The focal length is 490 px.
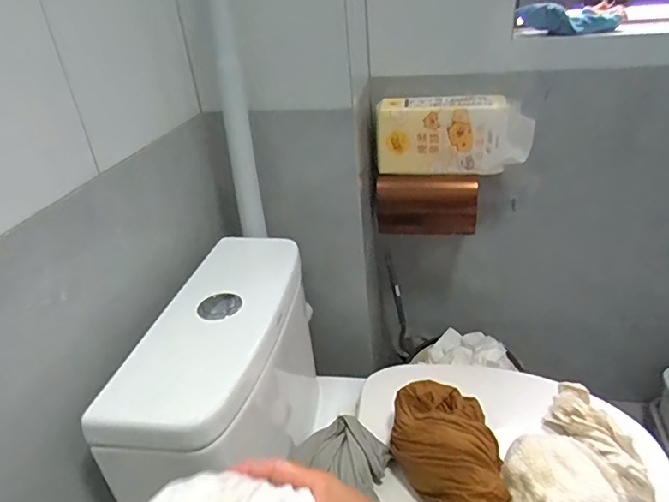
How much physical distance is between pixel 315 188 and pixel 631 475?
2.107ft

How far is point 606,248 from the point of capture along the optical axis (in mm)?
1219

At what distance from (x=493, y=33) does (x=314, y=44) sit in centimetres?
41.2

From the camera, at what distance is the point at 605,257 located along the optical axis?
1.235m

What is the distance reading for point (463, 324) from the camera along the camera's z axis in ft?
4.728

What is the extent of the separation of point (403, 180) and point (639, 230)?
0.605m

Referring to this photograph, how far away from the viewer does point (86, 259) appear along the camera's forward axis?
0.609 metres

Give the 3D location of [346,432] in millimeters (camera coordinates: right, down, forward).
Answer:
(17, 247, 674)

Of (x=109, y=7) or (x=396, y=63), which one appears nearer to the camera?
(x=109, y=7)

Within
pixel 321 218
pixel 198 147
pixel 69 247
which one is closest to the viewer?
pixel 69 247

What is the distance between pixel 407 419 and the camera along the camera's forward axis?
2.213 ft

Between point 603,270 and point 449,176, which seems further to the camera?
point 603,270

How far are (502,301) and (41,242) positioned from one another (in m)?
1.175

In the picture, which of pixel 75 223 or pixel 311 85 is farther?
pixel 311 85

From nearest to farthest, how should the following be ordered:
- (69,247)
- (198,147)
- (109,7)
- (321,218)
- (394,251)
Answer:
(69,247), (109,7), (198,147), (321,218), (394,251)

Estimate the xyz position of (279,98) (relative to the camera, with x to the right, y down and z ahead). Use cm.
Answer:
(-9.0, -25.5, 83.2)

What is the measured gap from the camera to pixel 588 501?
0.571 m

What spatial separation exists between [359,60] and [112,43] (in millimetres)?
431

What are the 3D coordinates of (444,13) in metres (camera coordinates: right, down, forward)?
(0.231, -0.499, 1.022)

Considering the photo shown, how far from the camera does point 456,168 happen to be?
968mm

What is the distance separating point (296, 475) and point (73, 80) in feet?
2.087

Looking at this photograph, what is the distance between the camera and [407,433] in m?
0.658

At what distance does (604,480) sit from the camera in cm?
60.2
